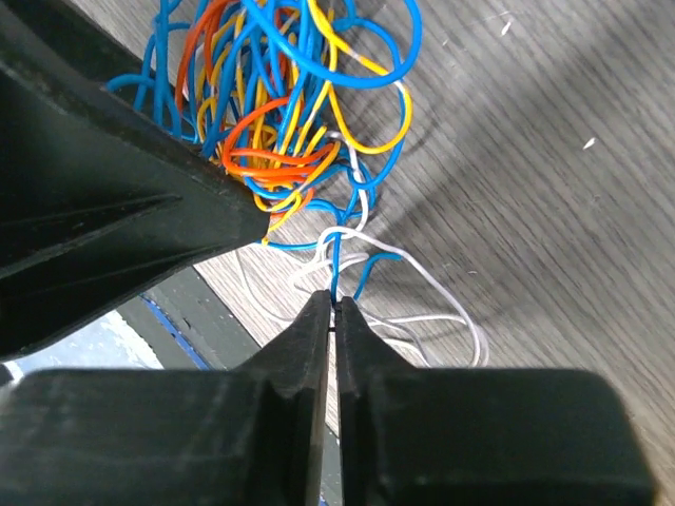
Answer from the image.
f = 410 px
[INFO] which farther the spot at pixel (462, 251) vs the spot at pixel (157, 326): the spot at pixel (157, 326)
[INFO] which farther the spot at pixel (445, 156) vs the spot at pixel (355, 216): the spot at pixel (355, 216)
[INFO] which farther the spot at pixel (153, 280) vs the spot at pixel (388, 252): the spot at pixel (388, 252)
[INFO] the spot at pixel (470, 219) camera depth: 12.5 centimeters
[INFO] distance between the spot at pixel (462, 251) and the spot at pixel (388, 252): 2.7 centimeters
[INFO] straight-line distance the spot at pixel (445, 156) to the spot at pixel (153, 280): 8.9 centimeters
